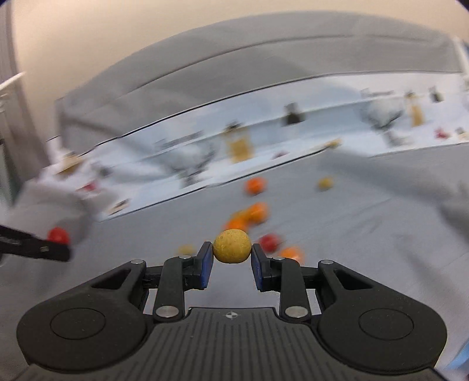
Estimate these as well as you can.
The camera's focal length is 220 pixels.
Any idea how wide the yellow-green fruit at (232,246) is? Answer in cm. About 2.4 centimetres
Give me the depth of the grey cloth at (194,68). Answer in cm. About 52.7 centimetres
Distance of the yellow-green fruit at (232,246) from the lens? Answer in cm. About 13.4 centimetres
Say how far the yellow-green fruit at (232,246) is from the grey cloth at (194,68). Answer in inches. About 22.1 inches
